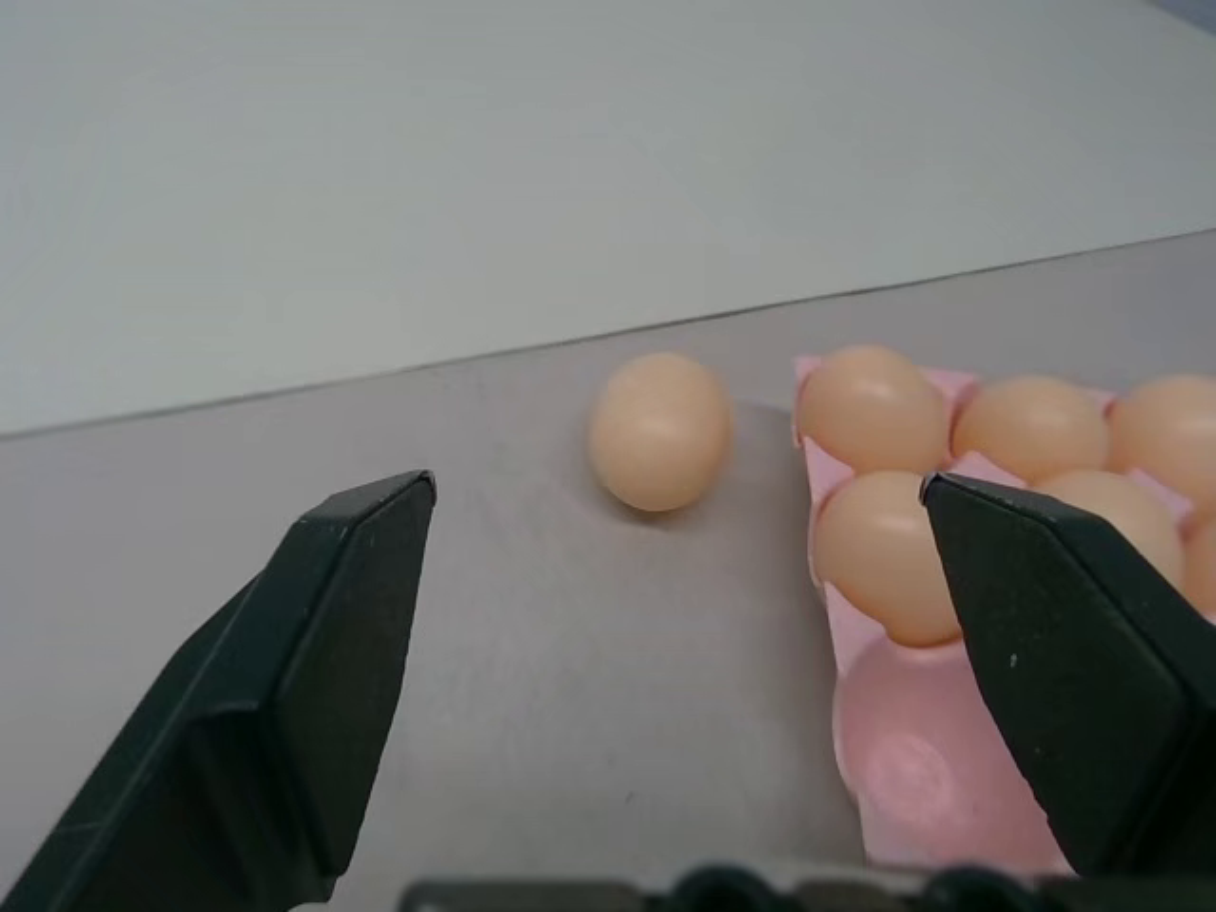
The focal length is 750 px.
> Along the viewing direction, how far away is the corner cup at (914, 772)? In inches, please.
About 6.2 inches
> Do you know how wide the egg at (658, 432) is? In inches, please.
About 1.6 inches
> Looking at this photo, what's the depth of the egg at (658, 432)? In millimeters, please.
About 201 millimeters
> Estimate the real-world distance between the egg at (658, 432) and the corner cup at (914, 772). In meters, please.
About 0.100 meters
